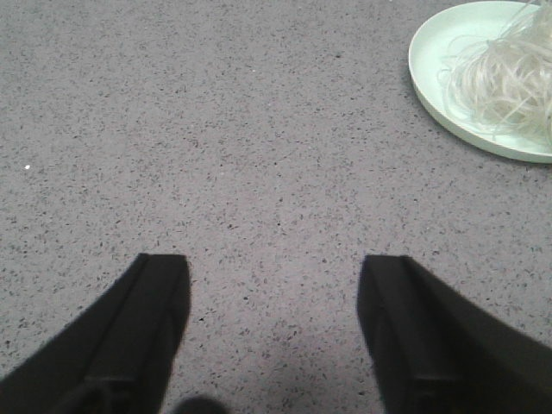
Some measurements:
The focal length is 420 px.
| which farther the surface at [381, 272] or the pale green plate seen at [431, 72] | pale green plate seen at [431, 72] |
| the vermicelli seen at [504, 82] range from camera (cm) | 31.1 |
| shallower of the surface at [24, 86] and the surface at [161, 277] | surface at [161, 277] |
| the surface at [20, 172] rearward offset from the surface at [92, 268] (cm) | 4.7 |
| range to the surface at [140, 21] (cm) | 42.7 |
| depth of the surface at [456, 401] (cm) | 7.5 |
